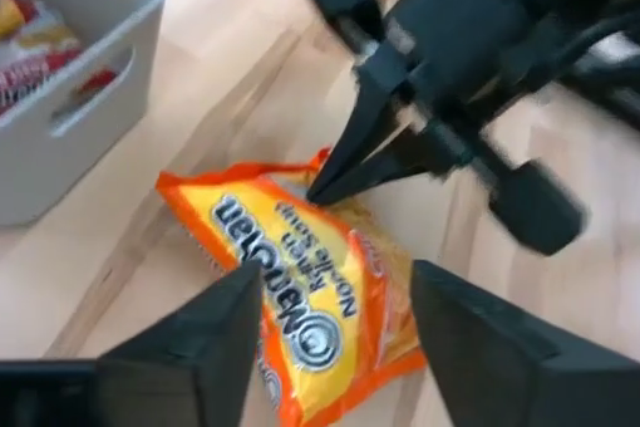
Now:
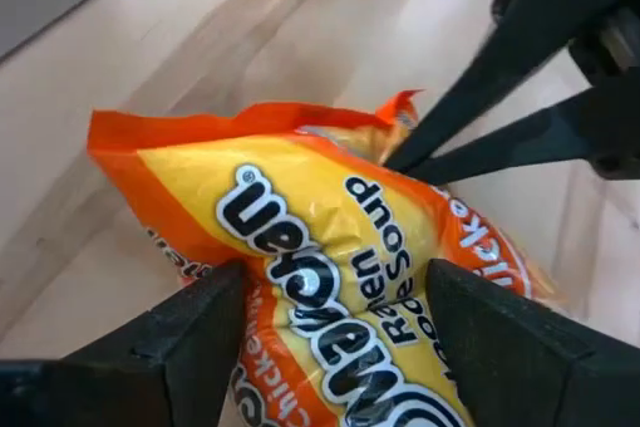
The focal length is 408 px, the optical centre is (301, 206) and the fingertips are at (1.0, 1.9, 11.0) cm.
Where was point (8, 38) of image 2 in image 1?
[107, 144]
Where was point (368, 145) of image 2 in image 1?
[303, 180]
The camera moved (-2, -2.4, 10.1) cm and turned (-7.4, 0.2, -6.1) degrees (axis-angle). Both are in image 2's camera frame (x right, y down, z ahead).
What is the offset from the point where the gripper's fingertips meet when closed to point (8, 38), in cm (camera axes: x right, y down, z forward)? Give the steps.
Same point in image 1: (107, 144)
Lens distortion: small
Without the rotation = (107, 144) rotated by (7.4, -0.2, 6.1) degrees = (110, 67)
Parallax in x = 110 - 8 = 102 px
Pixels from centre = 110 - 301 = -191 px
Depth = (focal length * move right - pixels from centre * move ahead) / parallax = (408 * (-2) - (-191) * 10.1) / 102 = (-816 - (-1929.1)) / 102 = 1113.1 / 102 = 10.9 cm
Right of the camera = (x - centre x) * depth / focal length = (8 - 301) * 10.9 / 408 = -7.8 cm
Down from the camera = (y - centre y) * depth / focal length = (38 - 206) * 10.9 / 408 = -4.5 cm
From the fingertips = (right, down, depth) - fingertips = (-7.8, -4.5, 10.9) - (1.0, 1.9, 11.0) = (-8.8, -6.4, -0.1) cm
Is that point where the fingertips would close? no
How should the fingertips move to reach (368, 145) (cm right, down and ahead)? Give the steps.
Same point in image 1: (303, 180)
Lens distortion: small
Without the rotation = (303, 180) rotated by (7.4, -0.2, 6.1) degrees = (307, 127)
Parallax in x = 307 - 368 = -61 px
Pixels from centre = 307 - 301 = 6 px
Depth = (focal length * move right - pixels from centre * move ahead) / parallax = (408 * (-2) - 6 * 10.1) / (-61) = (-816 - 60.6) / (-61) = -876.6 / (-61) = 14.4 cm
Right of the camera = (x - centre x) * depth / focal length = (368 - 301) * 14.4 / 408 = 2.4 cm
Down from the camera = (y - centre y) * depth / focal length = (145 - 206) * 14.4 / 408 = -2.2 cm
From the fingertips = (right, down, depth) - fingertips = (2.4, -2.2, 14.4) - (1.0, 1.9, 11.0) = (1.4, -4.1, 3.4) cm
Is that point where the fingertips would close? no
